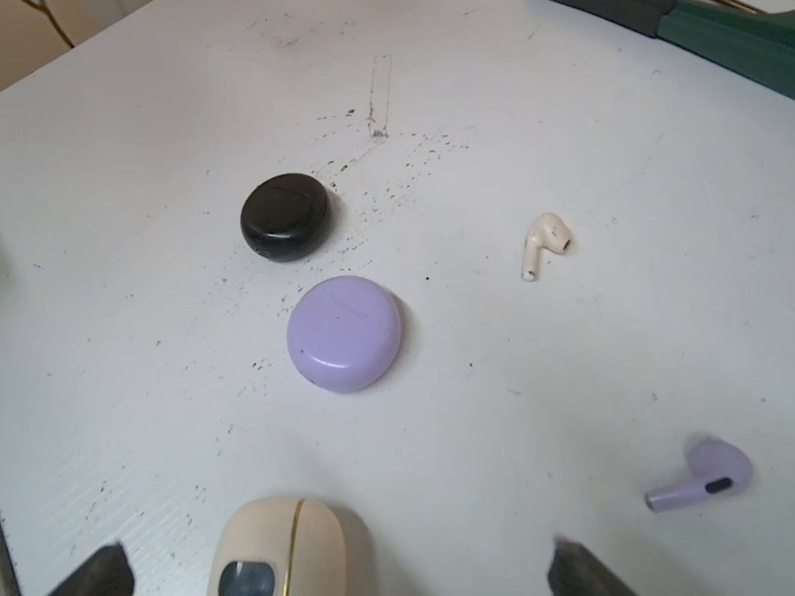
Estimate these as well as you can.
Which is at a greater distance from the camera, the cream charging case at (276, 594) or the round black case at (287, 216)?
The round black case
gripper aperture needed for the round lilac case at (344, 332)?
~1.9 in
the round black case at (287, 216), width
~1.9 in
